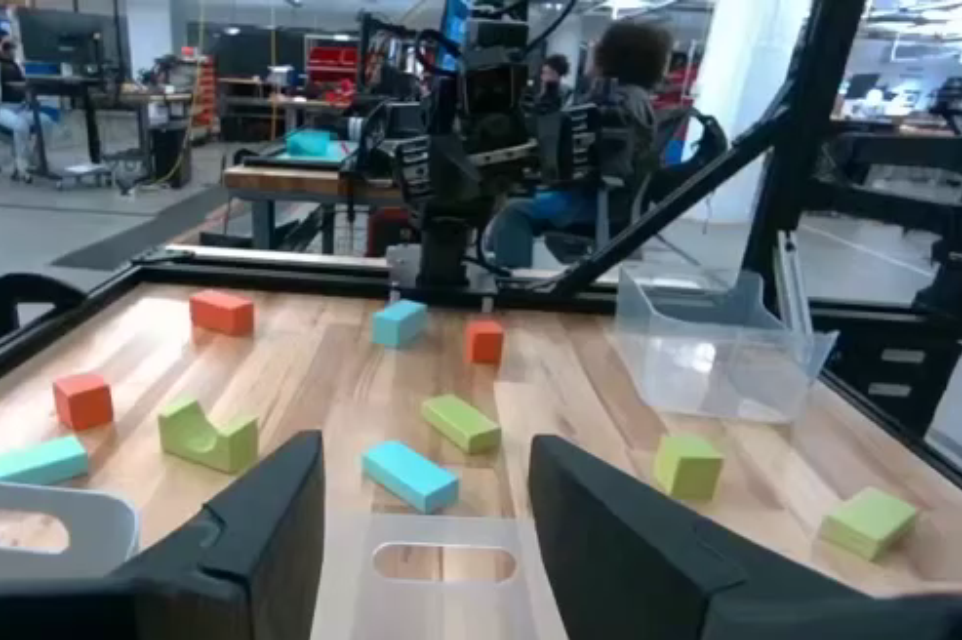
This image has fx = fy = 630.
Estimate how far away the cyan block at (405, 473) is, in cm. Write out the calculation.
Actual span ≈ 6.5 cm
Opposite edges: (368, 451), (453, 503)
Span in the image = √((453 − 368)² + (503 − 451)²) = 100 px
Depth = focal length × actual span ÷ span in the image = 630 × 6.5 ÷ 100 = 41.0 cm
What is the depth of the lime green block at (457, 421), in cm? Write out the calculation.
Actual span ≈ 6.2 cm
Opposite edges: (430, 401), (495, 448)
Span in the image = √((495 − 430)² + (448 − 401)²) = 80 px
Depth = focal length × actual span ÷ span in the image = 630 × 6.2 ÷ 80 = 48.8 cm
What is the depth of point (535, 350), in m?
0.633
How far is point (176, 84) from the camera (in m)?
4.605
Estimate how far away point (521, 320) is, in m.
0.712
